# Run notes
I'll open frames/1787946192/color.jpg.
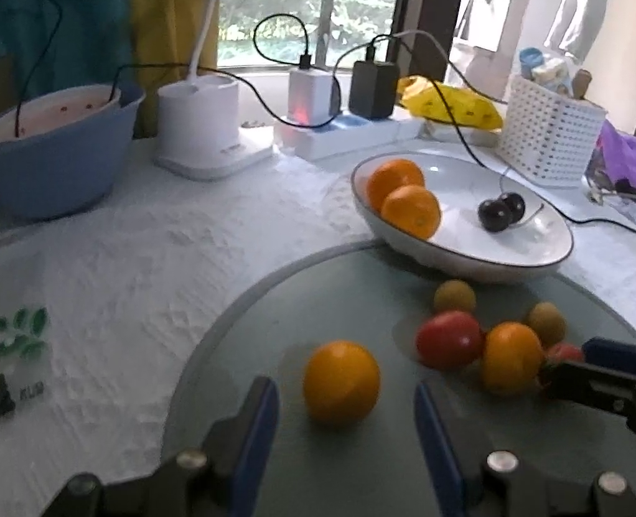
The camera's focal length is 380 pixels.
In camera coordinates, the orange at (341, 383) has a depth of 14.0cm.
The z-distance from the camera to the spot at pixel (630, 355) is 14.0cm.
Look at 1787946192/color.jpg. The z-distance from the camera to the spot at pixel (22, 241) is 23.0cm.
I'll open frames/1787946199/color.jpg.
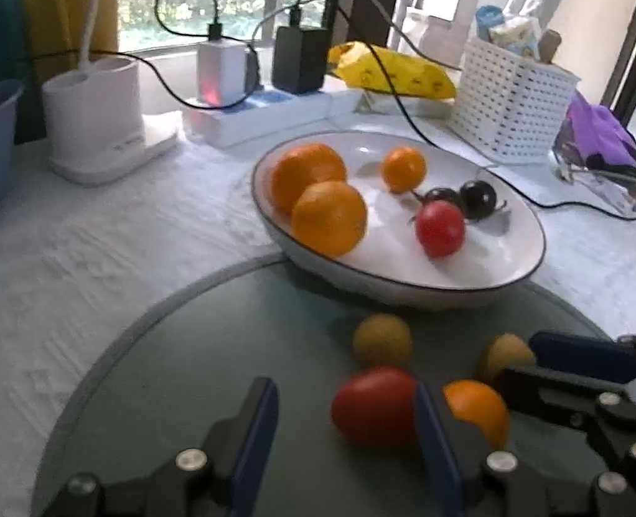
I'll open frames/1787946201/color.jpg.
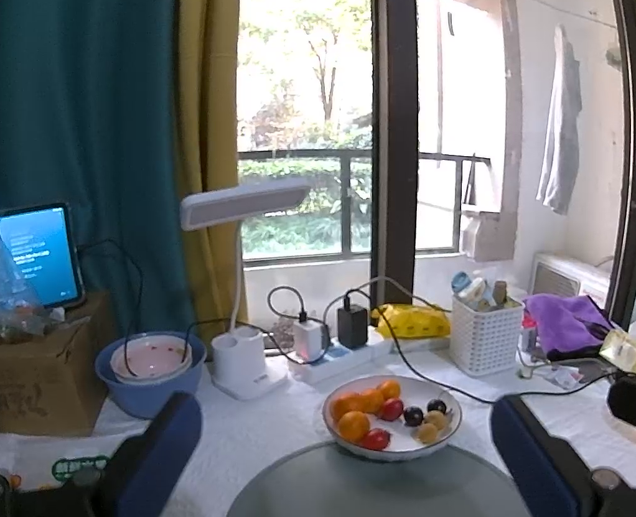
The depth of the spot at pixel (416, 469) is 37.3cm.
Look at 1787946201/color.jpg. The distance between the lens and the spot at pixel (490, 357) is 55.0cm.
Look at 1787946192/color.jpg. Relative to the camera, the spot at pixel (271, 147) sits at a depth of 36.6cm.
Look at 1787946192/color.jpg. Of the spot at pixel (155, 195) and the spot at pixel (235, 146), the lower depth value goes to the spot at pixel (155, 195).
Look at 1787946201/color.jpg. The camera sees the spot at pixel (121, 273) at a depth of 59.0cm.
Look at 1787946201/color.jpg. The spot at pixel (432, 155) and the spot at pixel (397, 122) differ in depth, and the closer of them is the spot at pixel (397, 122).
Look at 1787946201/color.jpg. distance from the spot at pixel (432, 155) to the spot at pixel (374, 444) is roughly 214.4cm
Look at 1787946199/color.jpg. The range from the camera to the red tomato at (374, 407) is 11.8cm.
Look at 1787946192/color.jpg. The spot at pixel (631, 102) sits 114.3cm from the camera.
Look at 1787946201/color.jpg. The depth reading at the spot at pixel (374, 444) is 39.0cm.
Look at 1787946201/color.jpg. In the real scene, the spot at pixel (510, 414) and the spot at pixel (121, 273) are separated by 63.4cm, point to point.
